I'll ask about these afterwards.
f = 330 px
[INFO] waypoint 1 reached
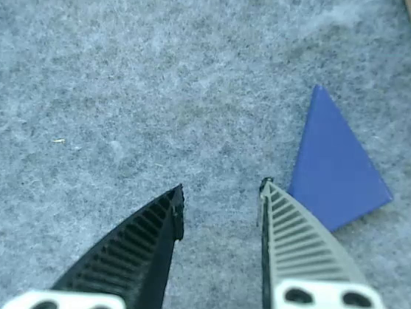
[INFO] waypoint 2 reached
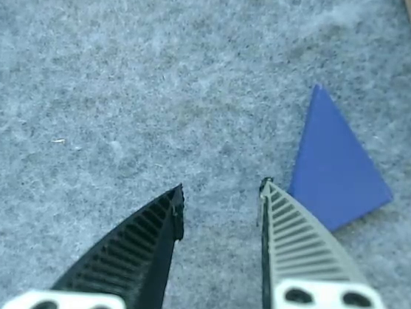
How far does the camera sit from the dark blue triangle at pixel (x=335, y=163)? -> I'd say 113 mm.
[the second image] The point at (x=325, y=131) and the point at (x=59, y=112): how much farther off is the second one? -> That's about 24 mm.
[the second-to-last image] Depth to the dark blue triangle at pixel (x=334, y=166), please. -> Close to 116 mm.
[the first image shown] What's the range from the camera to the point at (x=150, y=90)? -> Depth: 129 mm.
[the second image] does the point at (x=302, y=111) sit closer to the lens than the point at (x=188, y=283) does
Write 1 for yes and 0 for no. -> 1
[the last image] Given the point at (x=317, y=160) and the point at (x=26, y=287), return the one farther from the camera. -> The point at (x=26, y=287), it's more distant.
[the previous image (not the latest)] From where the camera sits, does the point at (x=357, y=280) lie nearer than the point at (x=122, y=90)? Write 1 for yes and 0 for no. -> 1
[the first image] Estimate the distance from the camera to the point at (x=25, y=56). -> Around 134 mm.
